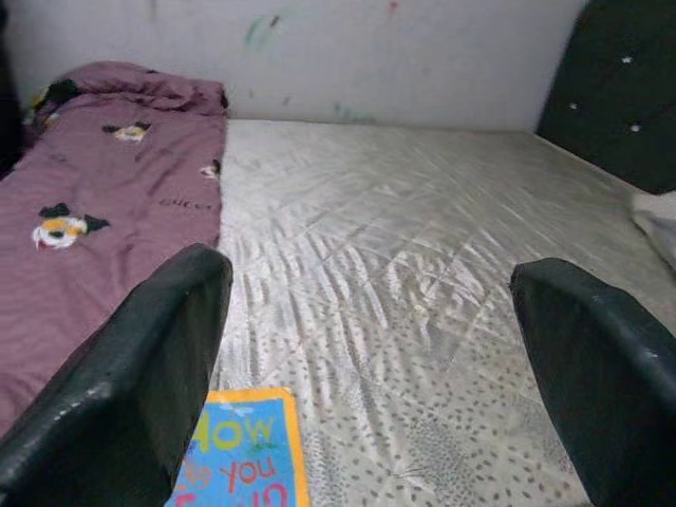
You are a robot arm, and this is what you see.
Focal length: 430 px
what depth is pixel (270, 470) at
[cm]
43.9 centimetres.
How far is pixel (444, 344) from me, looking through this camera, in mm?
641 millimetres.
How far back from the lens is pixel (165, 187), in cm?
89.8 centimetres.
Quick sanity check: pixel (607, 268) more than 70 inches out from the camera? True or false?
False.
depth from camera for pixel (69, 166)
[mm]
921 millimetres.
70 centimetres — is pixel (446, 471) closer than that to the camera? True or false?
True.
